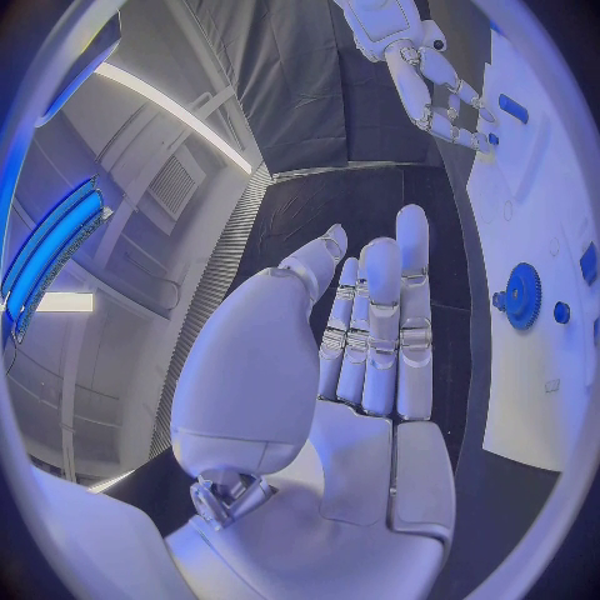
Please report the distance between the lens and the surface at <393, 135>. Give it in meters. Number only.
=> 0.78
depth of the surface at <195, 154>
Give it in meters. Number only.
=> 1.28
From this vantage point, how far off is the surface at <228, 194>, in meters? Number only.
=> 1.43
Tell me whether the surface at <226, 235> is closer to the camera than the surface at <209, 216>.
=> yes
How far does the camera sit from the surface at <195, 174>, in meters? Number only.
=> 1.32
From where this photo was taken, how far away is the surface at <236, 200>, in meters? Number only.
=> 1.31
